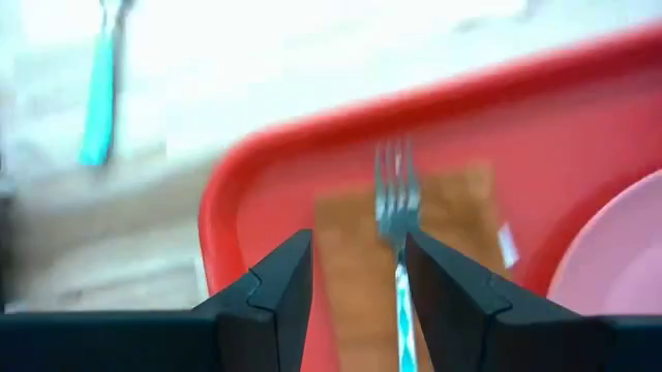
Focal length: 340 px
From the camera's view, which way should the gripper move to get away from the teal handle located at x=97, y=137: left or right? right
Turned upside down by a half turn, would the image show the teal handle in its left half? no
